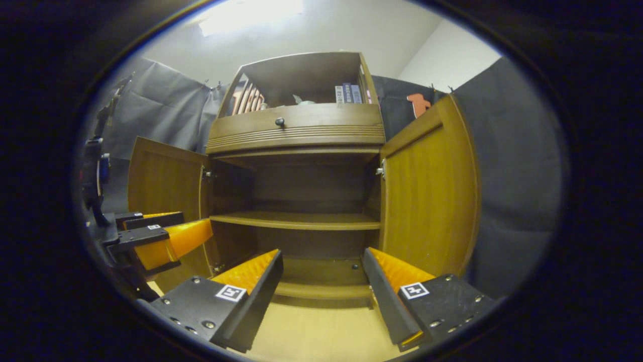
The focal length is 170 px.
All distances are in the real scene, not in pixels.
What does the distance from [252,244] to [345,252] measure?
474 millimetres

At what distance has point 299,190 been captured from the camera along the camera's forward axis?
756mm

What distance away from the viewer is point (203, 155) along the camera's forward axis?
0.392 meters

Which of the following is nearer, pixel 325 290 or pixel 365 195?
pixel 325 290

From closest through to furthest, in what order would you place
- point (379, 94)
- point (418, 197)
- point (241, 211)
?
point (418, 197) → point (241, 211) → point (379, 94)

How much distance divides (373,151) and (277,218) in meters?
0.378

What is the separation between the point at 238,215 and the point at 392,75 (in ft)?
8.788

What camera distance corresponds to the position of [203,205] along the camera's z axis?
1.311 ft

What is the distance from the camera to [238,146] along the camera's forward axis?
1.287 ft

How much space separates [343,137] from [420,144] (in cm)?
20.1

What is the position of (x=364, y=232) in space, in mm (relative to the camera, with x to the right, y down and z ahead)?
(197, 251, 710)

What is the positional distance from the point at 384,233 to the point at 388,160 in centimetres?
19.7

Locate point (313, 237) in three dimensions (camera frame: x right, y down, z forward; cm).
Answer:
(-4.5, 28.5, 74.1)

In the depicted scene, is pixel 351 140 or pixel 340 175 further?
pixel 340 175

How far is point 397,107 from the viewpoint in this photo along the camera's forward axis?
31.07 inches

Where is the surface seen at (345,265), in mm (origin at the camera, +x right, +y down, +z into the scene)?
(108, 424, 656)

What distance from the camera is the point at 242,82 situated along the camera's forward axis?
0.769 meters

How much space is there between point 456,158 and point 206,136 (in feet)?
3.488

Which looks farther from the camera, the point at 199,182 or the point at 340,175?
the point at 340,175

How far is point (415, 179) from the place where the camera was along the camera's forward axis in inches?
9.14

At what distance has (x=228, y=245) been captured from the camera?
51.4 centimetres

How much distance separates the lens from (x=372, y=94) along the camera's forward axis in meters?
0.427

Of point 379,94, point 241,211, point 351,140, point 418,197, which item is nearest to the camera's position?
point 418,197
